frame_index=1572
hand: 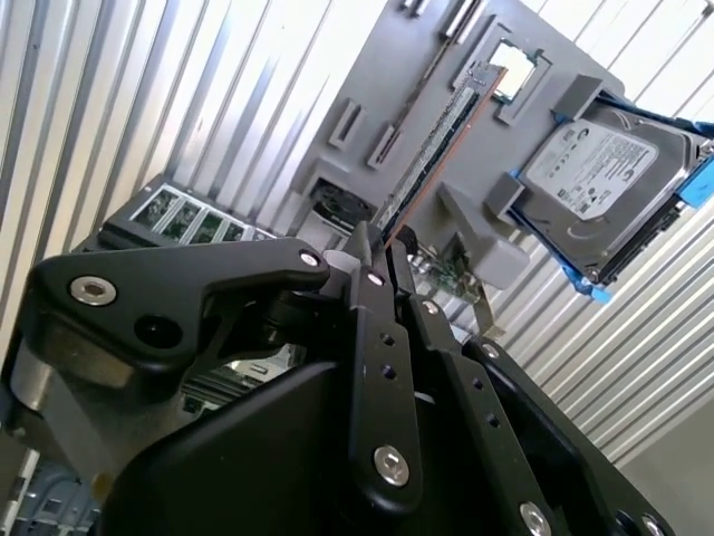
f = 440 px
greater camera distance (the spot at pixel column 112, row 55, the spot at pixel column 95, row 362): the spot at pixel column 112, row 55
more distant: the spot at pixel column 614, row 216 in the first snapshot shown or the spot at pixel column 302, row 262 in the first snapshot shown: the spot at pixel column 614, row 216 in the first snapshot shown
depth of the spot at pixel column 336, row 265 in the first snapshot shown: 12.3 centimetres
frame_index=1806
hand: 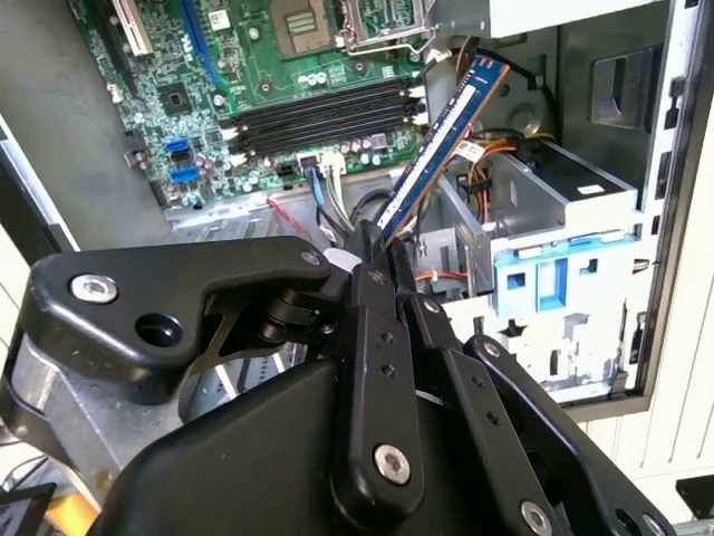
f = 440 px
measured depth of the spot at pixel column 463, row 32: 25.3 centimetres
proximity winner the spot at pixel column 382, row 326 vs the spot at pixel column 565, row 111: the spot at pixel column 382, row 326
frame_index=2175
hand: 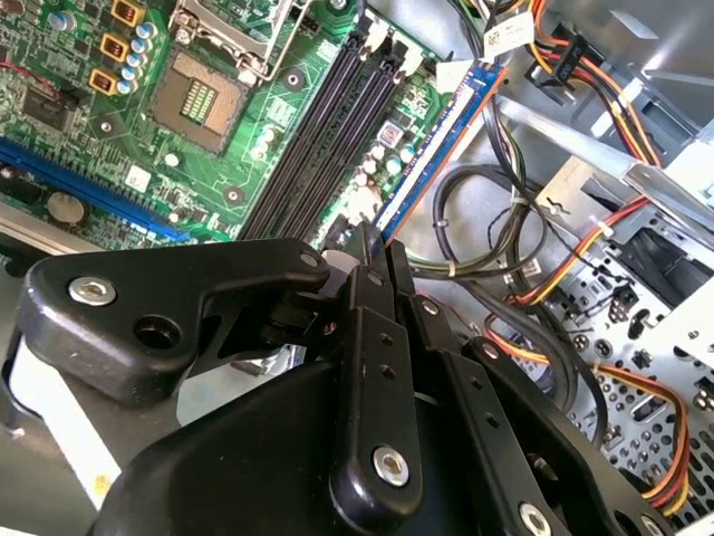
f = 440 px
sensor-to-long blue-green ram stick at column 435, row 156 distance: 15.1 centimetres
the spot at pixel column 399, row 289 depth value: 13.5 centimetres
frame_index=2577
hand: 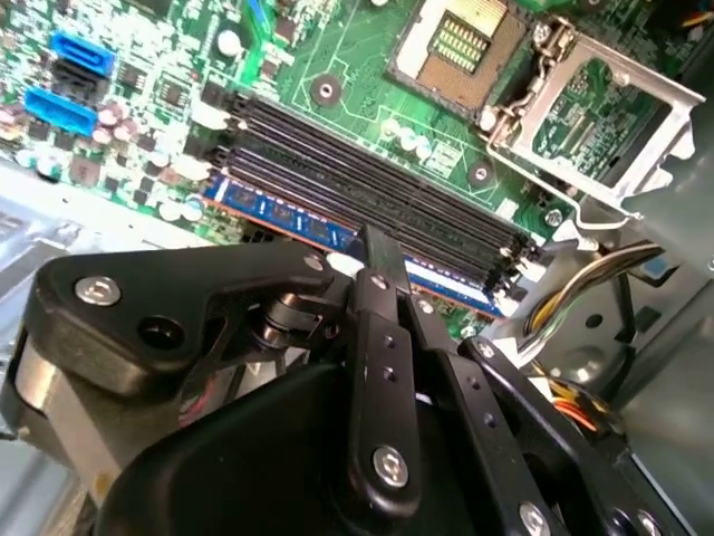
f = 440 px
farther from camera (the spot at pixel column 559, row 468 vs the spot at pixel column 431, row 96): the spot at pixel column 431, row 96
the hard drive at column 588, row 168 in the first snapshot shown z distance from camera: 31.1 centimetres
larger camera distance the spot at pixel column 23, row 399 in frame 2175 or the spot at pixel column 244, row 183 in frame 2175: the spot at pixel column 244, row 183 in frame 2175
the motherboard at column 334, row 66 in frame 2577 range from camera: 16.7 centimetres
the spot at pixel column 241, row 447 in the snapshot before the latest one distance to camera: 6.2 centimetres
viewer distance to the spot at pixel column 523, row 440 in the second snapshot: 10.2 centimetres
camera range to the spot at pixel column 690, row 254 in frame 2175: 22.9 centimetres
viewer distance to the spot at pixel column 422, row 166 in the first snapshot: 14.2 centimetres
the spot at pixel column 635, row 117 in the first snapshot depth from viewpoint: 29.5 centimetres
